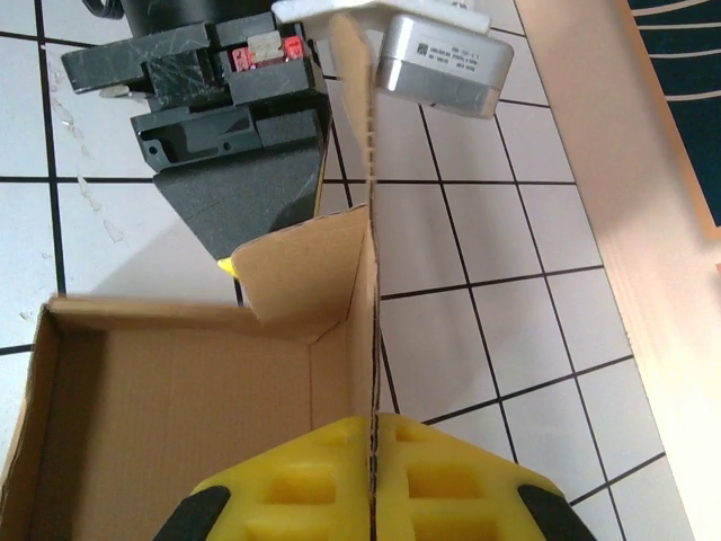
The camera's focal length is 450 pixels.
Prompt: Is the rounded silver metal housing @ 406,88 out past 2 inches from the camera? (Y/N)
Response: Y

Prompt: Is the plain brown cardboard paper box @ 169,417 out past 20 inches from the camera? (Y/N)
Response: N

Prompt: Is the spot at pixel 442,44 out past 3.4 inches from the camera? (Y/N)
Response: Y

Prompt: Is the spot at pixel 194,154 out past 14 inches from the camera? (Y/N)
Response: N

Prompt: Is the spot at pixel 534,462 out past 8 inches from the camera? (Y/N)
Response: Y

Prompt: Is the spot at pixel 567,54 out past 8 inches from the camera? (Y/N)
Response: Y

